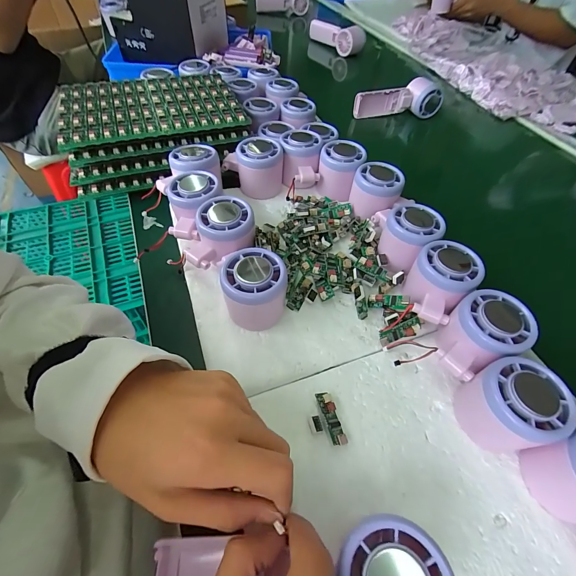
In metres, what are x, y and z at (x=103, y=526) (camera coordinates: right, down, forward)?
(-0.152, 0.195, 0.252)

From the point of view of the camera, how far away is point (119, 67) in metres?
0.548

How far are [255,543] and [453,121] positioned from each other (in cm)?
134.6

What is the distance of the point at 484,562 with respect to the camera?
0.195m

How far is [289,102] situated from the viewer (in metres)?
0.473

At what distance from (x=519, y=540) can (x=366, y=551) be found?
12.7 centimetres

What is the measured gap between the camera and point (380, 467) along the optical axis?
0.728ft

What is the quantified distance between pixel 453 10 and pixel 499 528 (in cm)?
121.4

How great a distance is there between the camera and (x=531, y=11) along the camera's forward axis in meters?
0.874

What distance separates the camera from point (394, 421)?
0.799 feet

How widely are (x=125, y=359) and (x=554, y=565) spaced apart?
0.306 meters

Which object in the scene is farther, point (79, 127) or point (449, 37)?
point (449, 37)

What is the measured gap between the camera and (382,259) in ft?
1.050

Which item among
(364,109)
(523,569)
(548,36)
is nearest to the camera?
(523,569)

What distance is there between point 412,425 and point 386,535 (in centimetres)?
9.8

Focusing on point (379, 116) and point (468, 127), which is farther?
point (468, 127)

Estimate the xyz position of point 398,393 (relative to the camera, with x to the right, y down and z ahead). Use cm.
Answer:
(9.2, 8.8, 25.7)

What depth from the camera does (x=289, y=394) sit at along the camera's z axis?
254 millimetres

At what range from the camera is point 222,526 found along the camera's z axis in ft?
0.570

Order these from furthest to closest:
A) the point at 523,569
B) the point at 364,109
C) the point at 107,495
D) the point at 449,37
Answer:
the point at 449,37 → the point at 364,109 → the point at 107,495 → the point at 523,569

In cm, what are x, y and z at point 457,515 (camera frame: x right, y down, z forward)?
(11.4, 15.4, 20.8)

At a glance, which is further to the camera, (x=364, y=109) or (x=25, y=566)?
(x=364, y=109)

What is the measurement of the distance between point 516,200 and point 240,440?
2.558 ft
